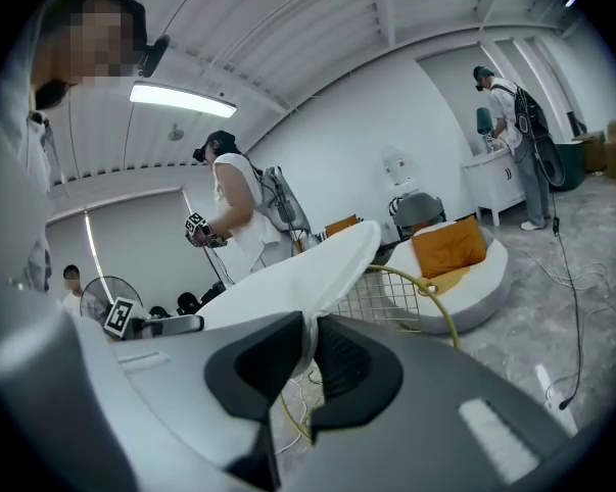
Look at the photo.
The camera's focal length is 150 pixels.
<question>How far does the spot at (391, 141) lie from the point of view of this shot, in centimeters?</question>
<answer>167.0 centimeters.</answer>
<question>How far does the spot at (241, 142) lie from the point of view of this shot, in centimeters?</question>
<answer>255.3 centimeters.</answer>
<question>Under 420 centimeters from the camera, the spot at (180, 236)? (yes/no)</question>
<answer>Yes.</answer>
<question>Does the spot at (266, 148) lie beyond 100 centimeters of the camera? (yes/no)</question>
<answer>Yes.</answer>
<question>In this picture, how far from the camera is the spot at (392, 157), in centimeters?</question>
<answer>159.8 centimeters.</answer>
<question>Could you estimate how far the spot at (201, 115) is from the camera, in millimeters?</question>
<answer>1465 millimeters.</answer>
